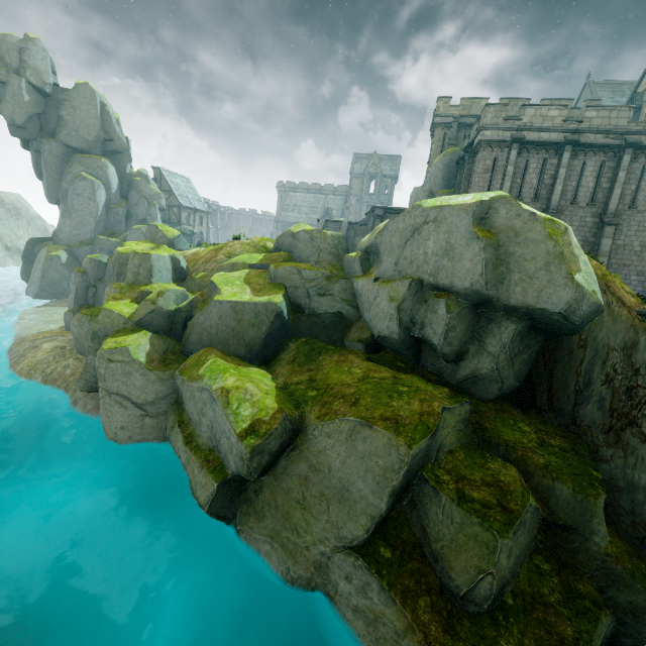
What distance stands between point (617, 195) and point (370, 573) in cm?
2474

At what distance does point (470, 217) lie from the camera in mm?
10133

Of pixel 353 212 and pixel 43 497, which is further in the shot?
pixel 353 212

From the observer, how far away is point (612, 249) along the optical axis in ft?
66.6

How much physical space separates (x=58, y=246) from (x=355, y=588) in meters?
45.7

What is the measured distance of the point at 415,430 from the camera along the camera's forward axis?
27.3 ft

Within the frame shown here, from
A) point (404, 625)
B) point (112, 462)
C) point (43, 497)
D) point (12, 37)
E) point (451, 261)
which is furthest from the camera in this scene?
point (12, 37)

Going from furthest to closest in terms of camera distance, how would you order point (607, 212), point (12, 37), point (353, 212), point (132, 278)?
point (353, 212), point (12, 37), point (607, 212), point (132, 278)

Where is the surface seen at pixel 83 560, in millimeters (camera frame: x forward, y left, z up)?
(11047, 8199, -8130)

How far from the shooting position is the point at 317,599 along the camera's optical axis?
8891 mm

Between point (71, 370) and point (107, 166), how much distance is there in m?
34.7

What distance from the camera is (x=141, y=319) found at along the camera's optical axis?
1502 centimetres

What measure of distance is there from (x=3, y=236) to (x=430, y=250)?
7922cm

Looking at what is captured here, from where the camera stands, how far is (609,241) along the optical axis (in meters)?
19.8

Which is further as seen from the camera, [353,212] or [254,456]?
[353,212]

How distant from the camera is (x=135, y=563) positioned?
10.6 m

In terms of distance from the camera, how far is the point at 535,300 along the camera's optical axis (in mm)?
8930

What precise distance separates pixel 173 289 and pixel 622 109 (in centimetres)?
2721

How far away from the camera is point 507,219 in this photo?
981 cm

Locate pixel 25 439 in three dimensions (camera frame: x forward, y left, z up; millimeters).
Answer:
(16141, 14854, -5826)

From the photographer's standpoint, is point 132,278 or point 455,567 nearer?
point 455,567

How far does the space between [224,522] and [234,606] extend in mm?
2123

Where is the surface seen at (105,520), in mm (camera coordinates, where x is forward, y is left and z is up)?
(11344, 7639, -6930)
